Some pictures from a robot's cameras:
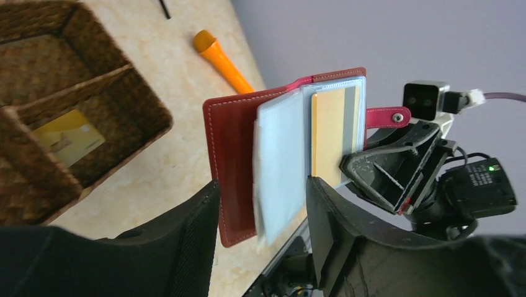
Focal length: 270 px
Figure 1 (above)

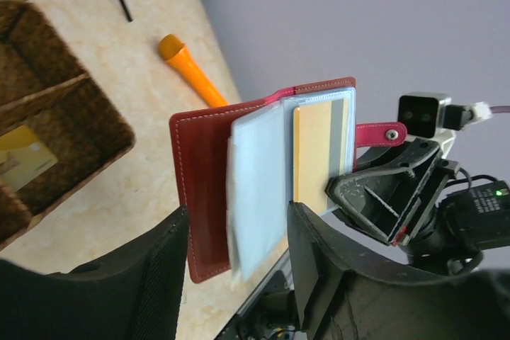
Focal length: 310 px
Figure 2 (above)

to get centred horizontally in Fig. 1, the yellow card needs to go right.
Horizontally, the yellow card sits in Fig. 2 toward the left.
